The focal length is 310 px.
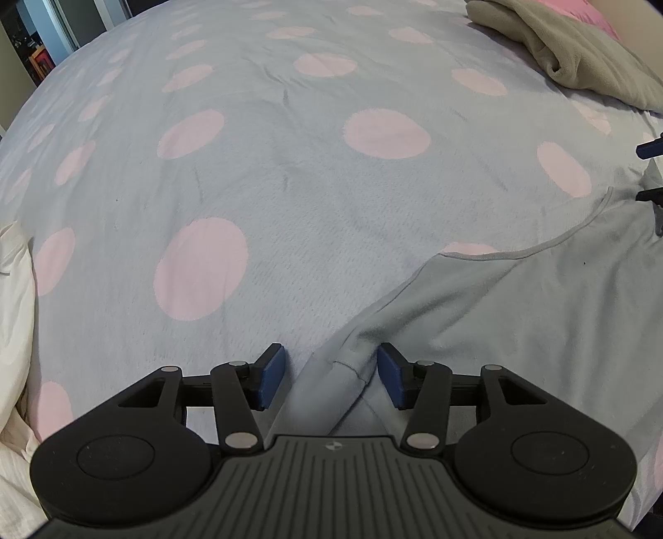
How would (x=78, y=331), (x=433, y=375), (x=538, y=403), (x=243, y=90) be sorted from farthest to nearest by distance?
(x=243, y=90)
(x=78, y=331)
(x=433, y=375)
(x=538, y=403)

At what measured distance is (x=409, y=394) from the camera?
0.101m

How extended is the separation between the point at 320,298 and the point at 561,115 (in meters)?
0.369

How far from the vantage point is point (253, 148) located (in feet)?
0.775

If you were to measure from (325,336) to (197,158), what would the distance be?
0.189 metres

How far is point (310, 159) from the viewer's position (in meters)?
0.228

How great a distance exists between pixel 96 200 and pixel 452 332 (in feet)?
1.048

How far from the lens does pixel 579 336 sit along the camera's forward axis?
0.153 metres

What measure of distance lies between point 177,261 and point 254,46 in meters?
0.346

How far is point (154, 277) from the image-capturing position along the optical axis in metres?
0.189

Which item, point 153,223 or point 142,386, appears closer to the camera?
point 142,386

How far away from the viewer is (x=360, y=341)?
14.9 centimetres

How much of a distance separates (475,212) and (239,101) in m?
0.250

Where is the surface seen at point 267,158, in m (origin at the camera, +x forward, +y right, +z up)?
(0.230, -0.052, 0.092)

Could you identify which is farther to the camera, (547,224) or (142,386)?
(547,224)

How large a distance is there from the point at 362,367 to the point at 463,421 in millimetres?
62

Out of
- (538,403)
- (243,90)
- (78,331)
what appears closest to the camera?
(538,403)

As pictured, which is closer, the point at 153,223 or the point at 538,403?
the point at 538,403

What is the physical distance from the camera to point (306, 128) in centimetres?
24.5

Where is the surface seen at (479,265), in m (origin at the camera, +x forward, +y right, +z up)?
(0.177, 0.091, 0.005)

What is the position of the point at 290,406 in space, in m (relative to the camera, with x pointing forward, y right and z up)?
(0.139, -0.021, -0.064)

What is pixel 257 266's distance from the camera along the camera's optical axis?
18.9 cm

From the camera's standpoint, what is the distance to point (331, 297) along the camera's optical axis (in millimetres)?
179
